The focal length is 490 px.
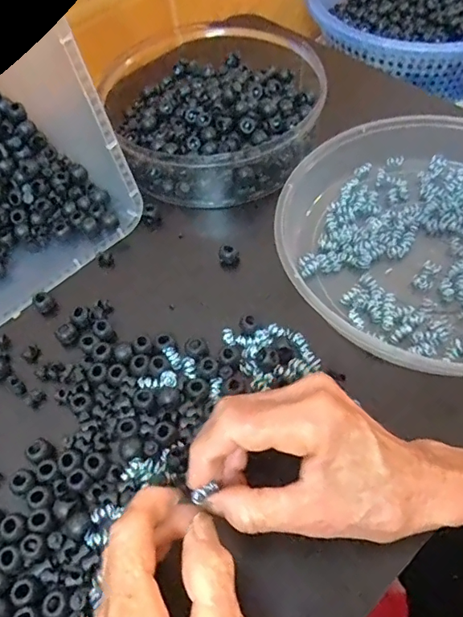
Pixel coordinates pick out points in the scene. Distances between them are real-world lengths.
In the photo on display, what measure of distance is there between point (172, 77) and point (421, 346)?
370 millimetres

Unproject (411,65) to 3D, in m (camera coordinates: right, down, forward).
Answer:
(0.206, -0.279, 0.563)

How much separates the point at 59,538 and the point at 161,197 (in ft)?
0.901

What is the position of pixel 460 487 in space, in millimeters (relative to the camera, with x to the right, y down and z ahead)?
(112, 87, 240)

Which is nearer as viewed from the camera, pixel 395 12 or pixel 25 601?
pixel 25 601

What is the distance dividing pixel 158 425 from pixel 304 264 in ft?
0.527

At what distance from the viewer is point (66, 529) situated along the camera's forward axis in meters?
0.279

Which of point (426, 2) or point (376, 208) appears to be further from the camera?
point (426, 2)

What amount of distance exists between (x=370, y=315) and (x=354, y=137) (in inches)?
6.60

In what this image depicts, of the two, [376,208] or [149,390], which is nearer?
[149,390]

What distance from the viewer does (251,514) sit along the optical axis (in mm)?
238

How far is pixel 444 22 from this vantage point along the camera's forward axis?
1.924 feet

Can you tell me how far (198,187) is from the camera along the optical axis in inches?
16.36

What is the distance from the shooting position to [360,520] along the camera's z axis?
0.230 m

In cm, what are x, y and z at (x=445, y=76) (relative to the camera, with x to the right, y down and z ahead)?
(25.1, -27.2, 57.5)

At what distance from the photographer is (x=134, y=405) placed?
0.320 meters

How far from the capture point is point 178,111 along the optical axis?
1.501ft

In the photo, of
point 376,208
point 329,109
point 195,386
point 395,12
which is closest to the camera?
point 195,386

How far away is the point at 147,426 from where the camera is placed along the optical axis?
0.311 m

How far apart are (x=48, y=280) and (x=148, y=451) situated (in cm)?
16.7

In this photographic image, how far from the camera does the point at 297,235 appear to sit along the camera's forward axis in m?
0.383

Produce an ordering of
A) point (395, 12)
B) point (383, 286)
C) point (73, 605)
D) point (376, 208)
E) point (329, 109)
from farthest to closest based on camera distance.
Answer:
point (395, 12) → point (329, 109) → point (376, 208) → point (383, 286) → point (73, 605)

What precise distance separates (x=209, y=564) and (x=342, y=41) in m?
0.582
